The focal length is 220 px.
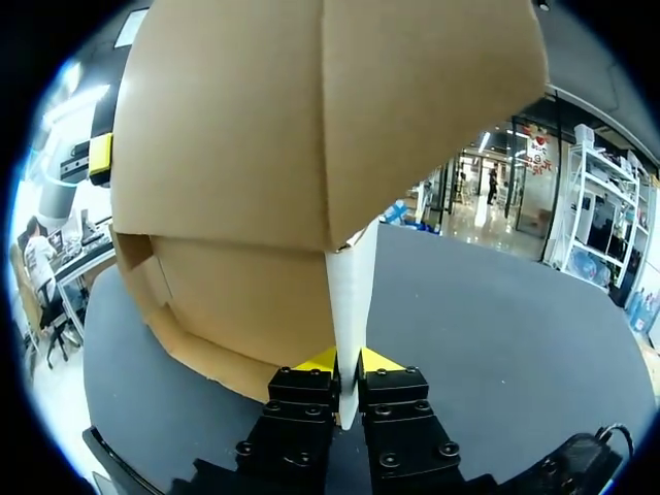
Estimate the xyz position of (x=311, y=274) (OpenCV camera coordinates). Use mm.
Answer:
(-15, 5, 97)

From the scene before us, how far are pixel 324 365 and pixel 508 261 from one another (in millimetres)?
479

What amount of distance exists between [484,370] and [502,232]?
14.870 feet

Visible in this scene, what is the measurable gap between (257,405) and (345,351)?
0.108 metres

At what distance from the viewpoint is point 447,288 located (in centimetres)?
29.0

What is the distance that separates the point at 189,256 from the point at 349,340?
0.106 meters

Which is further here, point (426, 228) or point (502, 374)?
point (426, 228)

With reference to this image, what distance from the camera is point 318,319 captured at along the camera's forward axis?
110mm

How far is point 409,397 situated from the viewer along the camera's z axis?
0.229 ft

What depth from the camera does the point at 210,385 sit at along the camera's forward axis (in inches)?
5.44

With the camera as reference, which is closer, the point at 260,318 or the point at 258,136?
the point at 258,136

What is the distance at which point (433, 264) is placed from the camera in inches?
14.25

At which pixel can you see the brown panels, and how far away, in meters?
[309, 134], 0.059 meters

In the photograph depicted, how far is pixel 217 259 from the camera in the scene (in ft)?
0.341

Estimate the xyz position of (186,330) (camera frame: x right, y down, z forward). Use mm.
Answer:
(-151, 63, 158)

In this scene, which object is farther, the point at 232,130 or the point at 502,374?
the point at 502,374

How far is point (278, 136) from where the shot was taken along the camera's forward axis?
0.060 m

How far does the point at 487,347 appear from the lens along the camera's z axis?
0.183 meters
